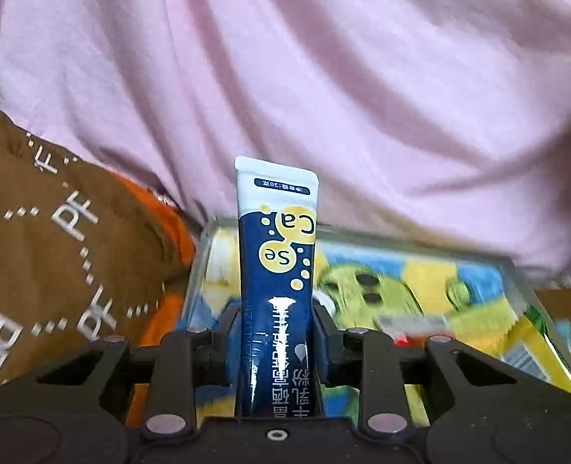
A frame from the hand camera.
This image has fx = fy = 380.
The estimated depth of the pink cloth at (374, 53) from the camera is 31.9 centimeters.
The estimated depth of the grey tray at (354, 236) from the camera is 37.6 centimeters.
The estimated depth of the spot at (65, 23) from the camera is 27.9 centimeters.
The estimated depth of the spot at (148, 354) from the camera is 9.7 centimeters.
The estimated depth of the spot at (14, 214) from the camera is 18.9 centimeters.
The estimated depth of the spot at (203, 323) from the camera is 27.5 centimeters.
